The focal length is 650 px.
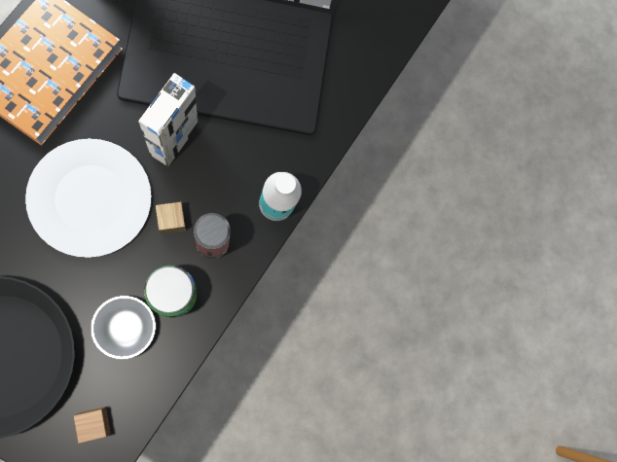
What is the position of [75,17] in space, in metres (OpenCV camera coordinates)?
(-0.382, -0.349, 1.076)

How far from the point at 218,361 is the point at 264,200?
0.811m

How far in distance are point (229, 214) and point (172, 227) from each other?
0.337ft

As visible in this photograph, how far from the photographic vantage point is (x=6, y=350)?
1007 mm

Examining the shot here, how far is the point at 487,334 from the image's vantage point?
6.001ft

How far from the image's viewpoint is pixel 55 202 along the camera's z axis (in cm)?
105.4

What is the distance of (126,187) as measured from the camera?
3.517ft

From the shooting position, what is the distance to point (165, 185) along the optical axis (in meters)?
1.087

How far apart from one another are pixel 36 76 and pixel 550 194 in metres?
1.448

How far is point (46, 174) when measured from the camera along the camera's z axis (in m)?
1.052

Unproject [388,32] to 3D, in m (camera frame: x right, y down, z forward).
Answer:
(0.145, -0.359, 1.189)

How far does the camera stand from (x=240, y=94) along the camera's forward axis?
1119mm

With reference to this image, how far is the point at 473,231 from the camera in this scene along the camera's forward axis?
1.873m

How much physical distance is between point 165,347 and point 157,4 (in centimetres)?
58.1

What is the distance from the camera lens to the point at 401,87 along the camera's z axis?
191.5cm

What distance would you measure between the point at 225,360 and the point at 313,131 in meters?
0.814

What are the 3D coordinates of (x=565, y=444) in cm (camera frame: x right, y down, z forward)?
(71.4, 59.1, 180.9)
